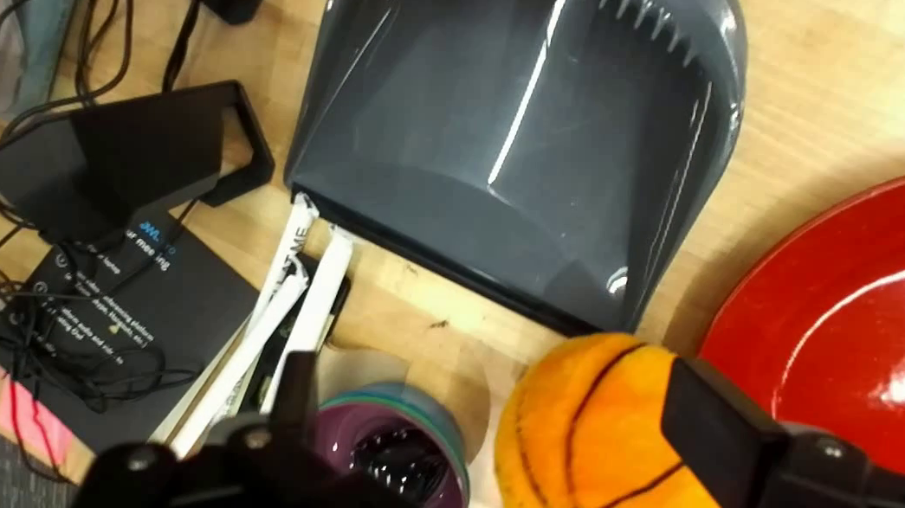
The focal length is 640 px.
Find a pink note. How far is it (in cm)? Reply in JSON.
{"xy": [35, 440], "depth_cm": 57.6}
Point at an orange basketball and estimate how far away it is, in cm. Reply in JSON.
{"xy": [586, 453], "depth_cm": 28.9}
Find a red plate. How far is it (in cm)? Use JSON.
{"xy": [817, 340], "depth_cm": 34.5}
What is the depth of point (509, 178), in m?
0.370
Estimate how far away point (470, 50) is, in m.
0.356
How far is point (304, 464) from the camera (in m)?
0.106
